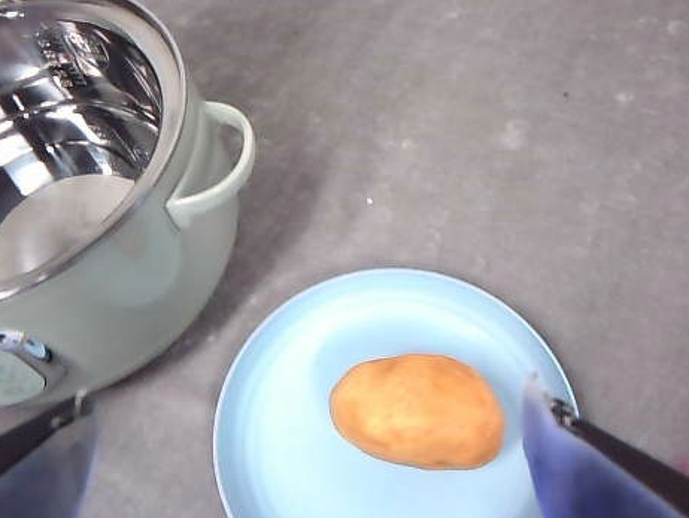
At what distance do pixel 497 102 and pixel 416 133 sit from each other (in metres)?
0.065

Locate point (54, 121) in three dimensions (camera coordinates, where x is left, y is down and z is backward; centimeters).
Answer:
(19.9, -9.4, -45.8)

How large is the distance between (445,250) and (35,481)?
38.3 centimetres

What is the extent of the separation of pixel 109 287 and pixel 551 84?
1.169ft

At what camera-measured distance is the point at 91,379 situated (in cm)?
37.2

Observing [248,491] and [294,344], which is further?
[294,344]

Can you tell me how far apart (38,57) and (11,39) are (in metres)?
0.018

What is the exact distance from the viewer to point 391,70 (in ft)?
1.763

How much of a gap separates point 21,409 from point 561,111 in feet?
1.381

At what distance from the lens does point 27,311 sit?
311 millimetres

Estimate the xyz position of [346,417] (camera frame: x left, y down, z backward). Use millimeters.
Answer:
(-1, 82, -347)

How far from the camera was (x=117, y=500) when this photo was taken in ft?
0.288

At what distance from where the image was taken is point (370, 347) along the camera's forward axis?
0.410m

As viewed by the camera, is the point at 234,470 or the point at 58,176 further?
the point at 58,176

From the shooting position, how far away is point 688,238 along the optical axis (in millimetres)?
438

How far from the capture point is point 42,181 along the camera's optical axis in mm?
476

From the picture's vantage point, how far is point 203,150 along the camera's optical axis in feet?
1.200

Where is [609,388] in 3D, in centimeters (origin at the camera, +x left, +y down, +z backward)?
(-15.1, 7.5, -39.3)

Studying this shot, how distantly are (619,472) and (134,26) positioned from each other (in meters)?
0.385

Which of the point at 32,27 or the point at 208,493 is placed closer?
the point at 208,493

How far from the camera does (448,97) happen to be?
0.517 meters

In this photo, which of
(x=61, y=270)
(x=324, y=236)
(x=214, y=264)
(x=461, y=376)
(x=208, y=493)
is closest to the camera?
(x=61, y=270)

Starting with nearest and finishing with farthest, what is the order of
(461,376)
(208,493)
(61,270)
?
(61,270) < (461,376) < (208,493)
